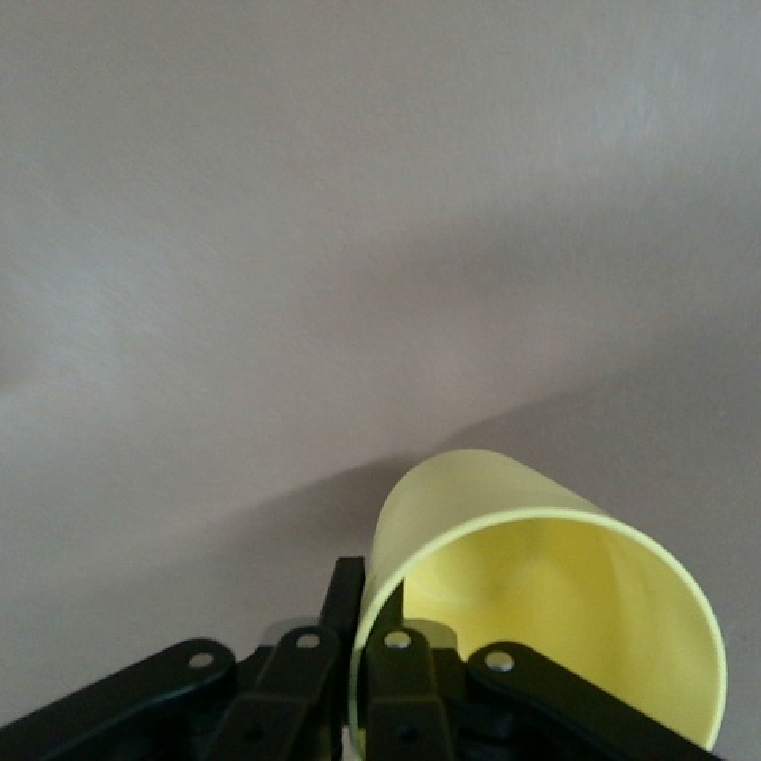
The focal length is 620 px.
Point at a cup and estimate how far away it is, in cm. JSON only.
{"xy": [544, 579], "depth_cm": 19.8}
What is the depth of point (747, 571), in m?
0.241
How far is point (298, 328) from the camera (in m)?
0.211
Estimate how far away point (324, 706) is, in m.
0.104
